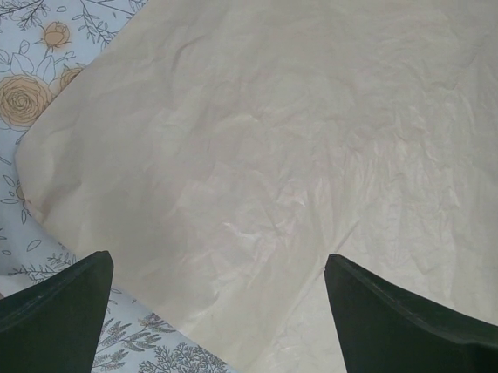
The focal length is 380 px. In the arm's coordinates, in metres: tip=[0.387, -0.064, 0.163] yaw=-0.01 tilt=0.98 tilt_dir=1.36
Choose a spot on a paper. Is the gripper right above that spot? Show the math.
Paper: pixel (279, 132)
Where the gripper would land: (166, 252)
Error right in the picture ≈ 0.095 m
Error up in the picture ≈ 0.103 m
Picture right, in the arm's axes = (cos(yaw), sin(yaw)) = (cos(-0.01), sin(-0.01)) = (1.000, -0.010)
Picture up, in the arm's axes = (-sin(yaw), cos(yaw)) = (0.010, 1.000)
Move = error right × picture right + error up × picture up = 0.095 × (1.000, -0.010) + 0.103 × (0.010, 1.000) = (0.096, 0.102) m
New position = tip + move = (0.387, -0.064) + (0.096, 0.102) = (0.483, 0.038) m
Distance to move = √(0.096² + 0.102²) = 0.140 m
Lined up (within 0.02 m)? 0.140 ≥ 0.02, so no
